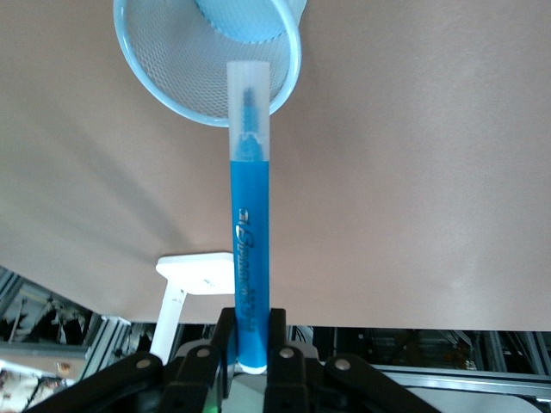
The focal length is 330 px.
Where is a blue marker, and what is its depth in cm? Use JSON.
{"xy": [250, 232], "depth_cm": 12.6}
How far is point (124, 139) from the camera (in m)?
0.35
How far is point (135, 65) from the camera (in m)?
0.17
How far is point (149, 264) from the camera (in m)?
0.59
